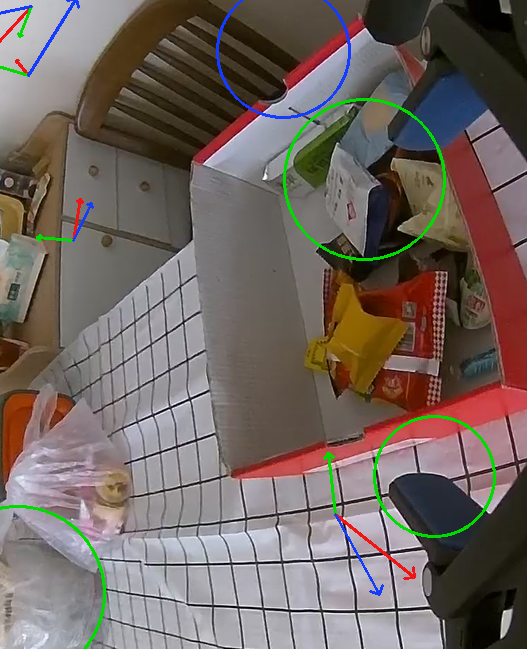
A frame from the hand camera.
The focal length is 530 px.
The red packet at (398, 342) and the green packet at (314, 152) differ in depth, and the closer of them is the red packet.
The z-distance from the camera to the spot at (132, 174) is 1.168 m.
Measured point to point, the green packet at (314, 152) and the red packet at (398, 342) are 0.188 m apart.
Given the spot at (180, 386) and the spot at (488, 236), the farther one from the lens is the spot at (180, 386).
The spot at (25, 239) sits 0.983 m from the camera.
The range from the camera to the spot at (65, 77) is 1.019 m.
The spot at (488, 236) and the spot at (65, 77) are 1.054 m apart.
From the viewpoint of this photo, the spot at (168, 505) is 0.584 m away.
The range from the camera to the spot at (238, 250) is 0.451 m.
